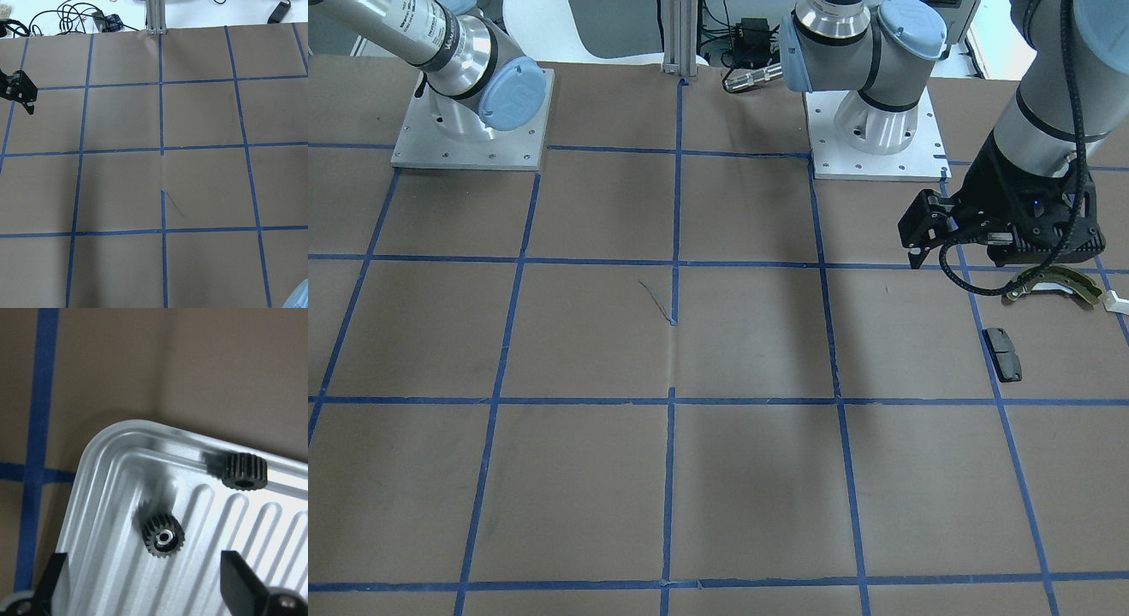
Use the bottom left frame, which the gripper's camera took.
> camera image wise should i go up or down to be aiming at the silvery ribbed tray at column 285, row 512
Up
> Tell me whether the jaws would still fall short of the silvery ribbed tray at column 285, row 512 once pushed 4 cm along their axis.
No
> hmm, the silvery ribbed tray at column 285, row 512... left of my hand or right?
Right
